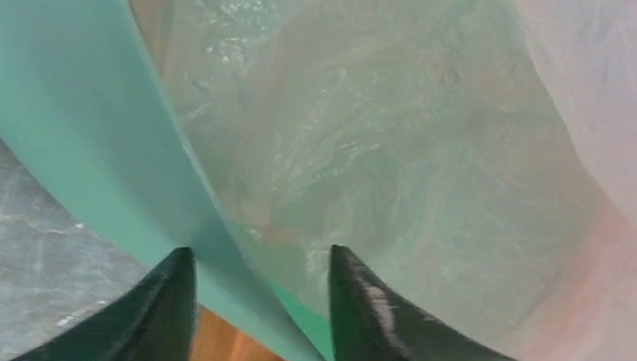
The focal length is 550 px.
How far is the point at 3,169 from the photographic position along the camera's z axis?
308 mm

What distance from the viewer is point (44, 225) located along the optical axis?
1.080 feet

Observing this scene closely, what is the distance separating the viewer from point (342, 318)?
0.113 m

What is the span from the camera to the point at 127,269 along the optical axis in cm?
37.2

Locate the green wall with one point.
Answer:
(49, 50)

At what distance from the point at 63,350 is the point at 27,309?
0.292 meters

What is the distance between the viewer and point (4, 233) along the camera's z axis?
12.30 inches

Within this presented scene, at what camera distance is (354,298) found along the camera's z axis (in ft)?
0.349

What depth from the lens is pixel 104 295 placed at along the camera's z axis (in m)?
0.362

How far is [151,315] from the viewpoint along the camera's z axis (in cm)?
9.6

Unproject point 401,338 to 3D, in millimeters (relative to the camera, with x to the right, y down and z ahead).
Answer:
(13, 25, 87)

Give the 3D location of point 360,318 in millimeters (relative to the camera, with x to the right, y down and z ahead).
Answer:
(7, 24, 97)
